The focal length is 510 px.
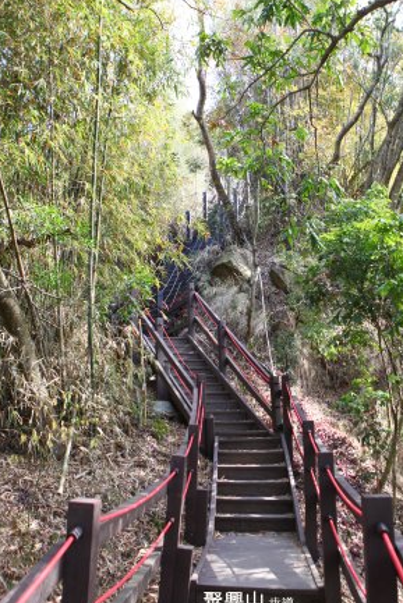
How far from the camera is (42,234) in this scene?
426 centimetres

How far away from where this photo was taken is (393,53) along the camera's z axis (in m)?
10.6

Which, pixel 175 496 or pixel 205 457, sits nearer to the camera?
pixel 175 496

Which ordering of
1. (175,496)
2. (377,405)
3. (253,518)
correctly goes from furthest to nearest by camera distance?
(377,405), (253,518), (175,496)

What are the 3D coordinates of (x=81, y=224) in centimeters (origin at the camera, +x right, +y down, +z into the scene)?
(-104, -67, 448)

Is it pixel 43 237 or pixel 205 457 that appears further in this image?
pixel 205 457

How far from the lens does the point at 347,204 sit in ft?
20.8

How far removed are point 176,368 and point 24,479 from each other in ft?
13.3

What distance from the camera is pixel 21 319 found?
4406 mm

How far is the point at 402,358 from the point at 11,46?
17.5ft

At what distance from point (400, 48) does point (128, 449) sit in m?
9.22

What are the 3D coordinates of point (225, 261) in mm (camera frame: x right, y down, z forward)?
(566, -966, 12060)

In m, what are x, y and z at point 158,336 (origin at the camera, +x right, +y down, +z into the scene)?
(-0.69, 0.55, 8.32)

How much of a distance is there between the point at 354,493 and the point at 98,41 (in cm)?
438

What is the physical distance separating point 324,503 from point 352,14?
358 cm

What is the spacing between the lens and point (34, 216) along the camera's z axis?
162 inches

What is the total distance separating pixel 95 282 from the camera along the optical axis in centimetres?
552

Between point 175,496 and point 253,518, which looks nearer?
point 175,496

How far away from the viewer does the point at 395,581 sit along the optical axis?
164cm

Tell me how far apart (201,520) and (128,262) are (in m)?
3.26

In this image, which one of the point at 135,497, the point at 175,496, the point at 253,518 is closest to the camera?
the point at 135,497

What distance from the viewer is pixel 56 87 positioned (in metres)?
4.60

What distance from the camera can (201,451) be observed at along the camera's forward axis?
6.73 meters
